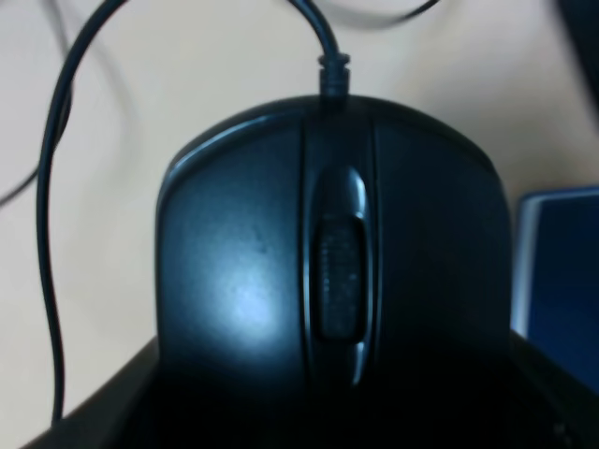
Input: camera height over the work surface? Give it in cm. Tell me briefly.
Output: The camera is at 26.9 cm.
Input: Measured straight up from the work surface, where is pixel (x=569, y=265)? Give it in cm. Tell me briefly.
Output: Its height is 1.5 cm.
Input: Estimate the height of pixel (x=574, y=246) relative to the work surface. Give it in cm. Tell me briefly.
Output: Its height is 1.5 cm.
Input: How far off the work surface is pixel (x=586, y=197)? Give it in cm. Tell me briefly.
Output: Its height is 1.6 cm.
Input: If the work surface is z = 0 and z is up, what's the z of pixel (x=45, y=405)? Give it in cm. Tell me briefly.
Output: It's 0.0 cm up.
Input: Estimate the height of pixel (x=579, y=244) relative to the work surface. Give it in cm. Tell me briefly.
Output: Its height is 1.5 cm.
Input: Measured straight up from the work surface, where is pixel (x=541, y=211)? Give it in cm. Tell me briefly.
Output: Its height is 1.6 cm.
